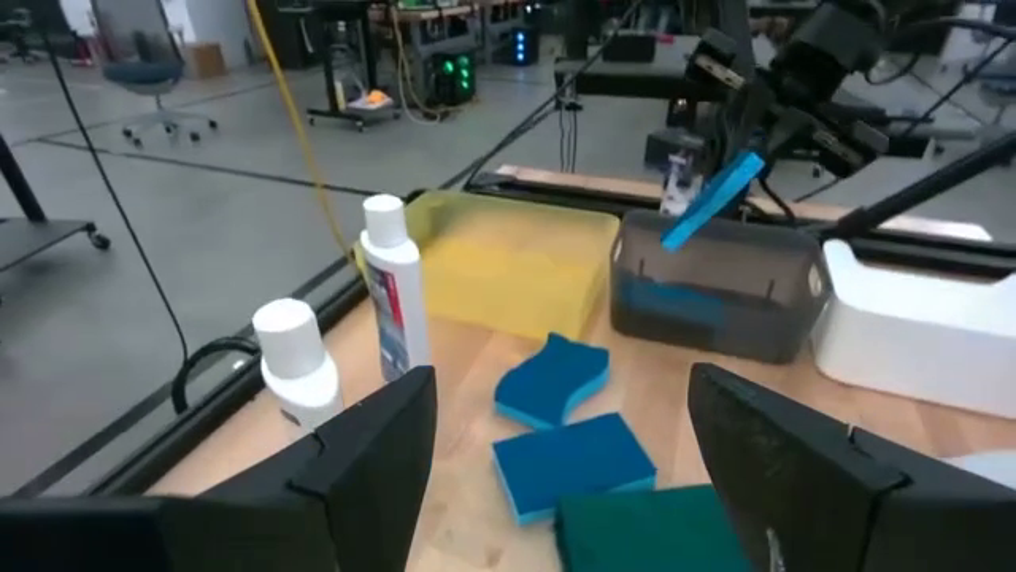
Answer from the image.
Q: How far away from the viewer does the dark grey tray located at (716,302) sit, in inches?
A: roughly 18 inches
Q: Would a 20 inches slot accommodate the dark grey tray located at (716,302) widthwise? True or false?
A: true
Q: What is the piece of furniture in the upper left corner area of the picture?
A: It is an office chair on wheels.
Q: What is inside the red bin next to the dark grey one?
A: There is no red bin next to the dark grey one; the bins beside it are yellow and white.
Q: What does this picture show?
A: A gripper's black fingers reach over a wooden tabletop with sponges, white bottles and plastic bins, while another robot arm holds a blue object in a workshop-like room.
